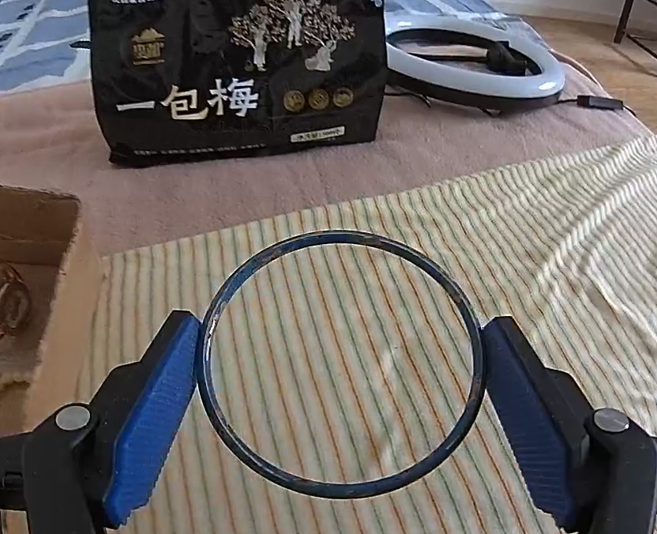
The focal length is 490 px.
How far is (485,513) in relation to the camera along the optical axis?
0.212 meters

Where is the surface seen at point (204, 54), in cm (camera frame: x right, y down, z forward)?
(-9.6, -15.8, 33.5)

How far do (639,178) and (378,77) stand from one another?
0.268 m

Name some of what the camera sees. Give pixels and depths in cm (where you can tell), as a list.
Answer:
- striped blanket (611, 267): 32.4 cm
- bangle (342, 366)
- cardboard box (64, 250)

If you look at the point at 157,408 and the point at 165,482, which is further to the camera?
the point at 165,482

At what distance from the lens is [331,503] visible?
215 millimetres

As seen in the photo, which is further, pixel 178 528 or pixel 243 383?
pixel 243 383

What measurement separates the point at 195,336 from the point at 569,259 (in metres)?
0.298

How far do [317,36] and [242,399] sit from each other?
27.2 centimetres

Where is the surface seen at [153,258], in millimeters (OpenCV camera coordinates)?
(-115, -3, 308)

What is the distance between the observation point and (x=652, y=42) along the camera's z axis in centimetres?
163.0

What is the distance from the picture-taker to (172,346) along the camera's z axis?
102 mm

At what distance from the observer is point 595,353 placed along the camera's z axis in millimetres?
275

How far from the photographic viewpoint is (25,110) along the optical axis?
41.5cm

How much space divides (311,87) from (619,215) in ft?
0.925

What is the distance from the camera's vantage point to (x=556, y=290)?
0.307m

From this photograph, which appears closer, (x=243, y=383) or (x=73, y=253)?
(x=73, y=253)

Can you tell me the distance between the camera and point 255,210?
13.72 inches
